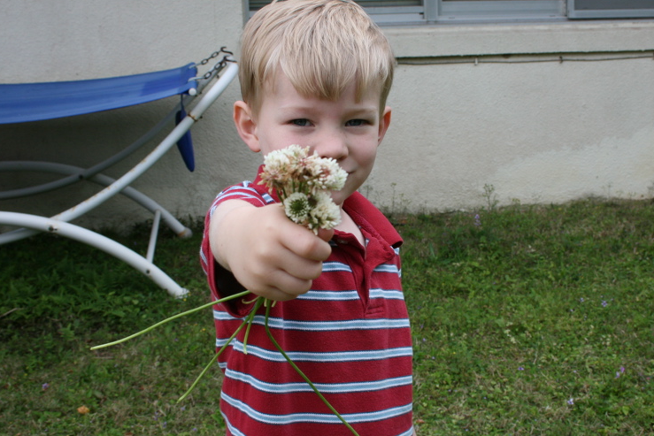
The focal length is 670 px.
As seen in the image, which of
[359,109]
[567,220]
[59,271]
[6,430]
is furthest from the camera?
[567,220]

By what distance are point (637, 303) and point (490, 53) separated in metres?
2.49

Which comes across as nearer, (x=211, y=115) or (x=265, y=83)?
(x=265, y=83)

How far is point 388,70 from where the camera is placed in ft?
3.84

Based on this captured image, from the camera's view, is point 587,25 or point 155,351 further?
point 587,25

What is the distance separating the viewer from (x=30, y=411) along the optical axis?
2.67 meters

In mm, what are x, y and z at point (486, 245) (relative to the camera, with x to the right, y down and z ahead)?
(1002, 172, 4173)

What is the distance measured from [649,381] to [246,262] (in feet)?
7.93

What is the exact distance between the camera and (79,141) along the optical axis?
476cm

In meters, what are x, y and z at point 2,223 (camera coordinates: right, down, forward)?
(-1.62, 0.03, 3.41)

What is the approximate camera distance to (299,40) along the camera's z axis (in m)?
1.07

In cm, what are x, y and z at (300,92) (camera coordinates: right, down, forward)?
(-4, -20, 104)

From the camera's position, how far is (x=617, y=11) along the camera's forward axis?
5489mm

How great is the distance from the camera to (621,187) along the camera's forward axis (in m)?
5.46

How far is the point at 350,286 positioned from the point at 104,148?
4001 mm

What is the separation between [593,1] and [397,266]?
5029mm

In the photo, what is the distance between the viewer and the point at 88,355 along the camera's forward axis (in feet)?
10.2

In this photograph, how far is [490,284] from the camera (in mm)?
3676

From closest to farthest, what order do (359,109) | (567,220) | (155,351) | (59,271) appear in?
(359,109)
(155,351)
(59,271)
(567,220)

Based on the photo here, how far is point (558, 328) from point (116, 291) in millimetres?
2282

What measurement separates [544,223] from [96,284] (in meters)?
2.97

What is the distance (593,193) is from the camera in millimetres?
5428

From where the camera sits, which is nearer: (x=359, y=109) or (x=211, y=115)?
(x=359, y=109)
